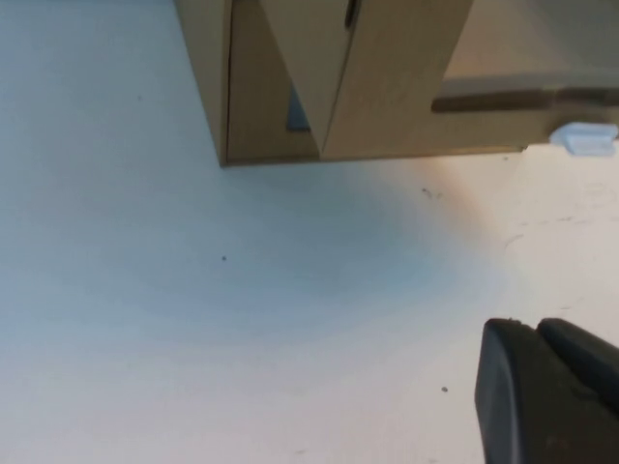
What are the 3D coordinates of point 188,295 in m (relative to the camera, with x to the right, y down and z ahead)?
(-0.069, 0.034, 0.354)

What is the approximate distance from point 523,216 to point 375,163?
0.124m

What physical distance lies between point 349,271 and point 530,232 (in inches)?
6.19

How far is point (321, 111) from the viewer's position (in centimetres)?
23.4

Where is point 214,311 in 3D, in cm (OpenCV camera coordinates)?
(-5.3, 4.3, 34.8)

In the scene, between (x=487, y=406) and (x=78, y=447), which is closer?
(x=487, y=406)

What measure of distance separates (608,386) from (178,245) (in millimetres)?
324

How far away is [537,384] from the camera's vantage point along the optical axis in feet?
0.287

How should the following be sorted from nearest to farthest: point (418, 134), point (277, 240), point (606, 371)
point (606, 371) < point (418, 134) < point (277, 240)

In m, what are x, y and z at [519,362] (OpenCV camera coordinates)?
(0.035, 0.020, 0.094)

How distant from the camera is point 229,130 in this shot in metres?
0.432

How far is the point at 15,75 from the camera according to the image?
509 millimetres

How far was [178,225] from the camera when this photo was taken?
399mm

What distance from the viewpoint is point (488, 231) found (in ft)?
1.458

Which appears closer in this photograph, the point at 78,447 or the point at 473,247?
the point at 78,447

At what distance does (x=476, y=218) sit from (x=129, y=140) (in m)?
0.278

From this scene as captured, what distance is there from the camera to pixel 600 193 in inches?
19.85

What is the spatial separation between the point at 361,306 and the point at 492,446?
0.858 ft

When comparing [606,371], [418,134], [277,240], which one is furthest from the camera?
[277,240]

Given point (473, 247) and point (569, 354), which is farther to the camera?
point (473, 247)

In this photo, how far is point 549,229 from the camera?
1.497 ft

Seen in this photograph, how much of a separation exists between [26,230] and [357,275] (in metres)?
0.214

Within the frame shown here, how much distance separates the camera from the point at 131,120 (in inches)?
19.08
